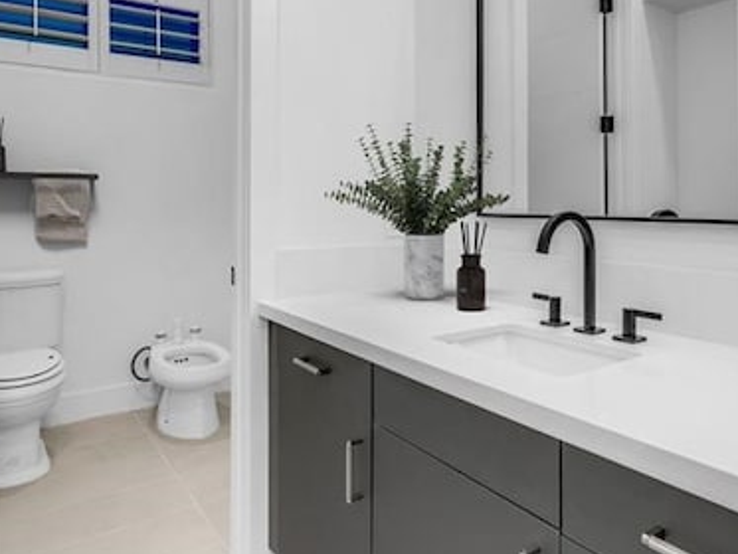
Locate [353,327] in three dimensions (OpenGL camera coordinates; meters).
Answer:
(-0.03, -0.11, -1.41)

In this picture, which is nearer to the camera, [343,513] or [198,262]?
[343,513]

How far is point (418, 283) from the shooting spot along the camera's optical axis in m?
1.75

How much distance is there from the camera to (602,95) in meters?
1.44

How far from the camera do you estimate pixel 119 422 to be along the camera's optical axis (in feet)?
10.6

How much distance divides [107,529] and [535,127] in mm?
1966

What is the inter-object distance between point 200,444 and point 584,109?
2.31 metres

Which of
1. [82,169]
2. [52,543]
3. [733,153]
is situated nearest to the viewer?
[733,153]

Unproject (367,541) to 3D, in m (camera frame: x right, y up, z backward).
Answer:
(0.00, -0.57, -1.37)

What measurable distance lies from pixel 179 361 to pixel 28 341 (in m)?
0.63

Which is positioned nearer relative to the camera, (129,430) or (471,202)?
(471,202)

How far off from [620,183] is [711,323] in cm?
40

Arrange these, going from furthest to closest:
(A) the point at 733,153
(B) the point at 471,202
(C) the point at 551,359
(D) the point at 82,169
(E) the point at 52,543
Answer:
(D) the point at 82,169 → (E) the point at 52,543 → (B) the point at 471,202 → (C) the point at 551,359 → (A) the point at 733,153

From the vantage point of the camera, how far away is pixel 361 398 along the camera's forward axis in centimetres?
135

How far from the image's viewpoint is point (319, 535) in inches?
62.3

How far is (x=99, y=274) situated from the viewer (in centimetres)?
319

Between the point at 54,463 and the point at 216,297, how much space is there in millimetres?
1080

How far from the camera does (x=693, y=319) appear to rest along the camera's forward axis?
48.9 inches

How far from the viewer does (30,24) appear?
9.60 ft

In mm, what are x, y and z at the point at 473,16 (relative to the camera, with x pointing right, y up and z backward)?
(339, 838, -1817)

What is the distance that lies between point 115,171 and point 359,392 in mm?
2346

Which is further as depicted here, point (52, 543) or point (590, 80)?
point (52, 543)

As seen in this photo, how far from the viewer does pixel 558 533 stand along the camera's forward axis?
86 cm
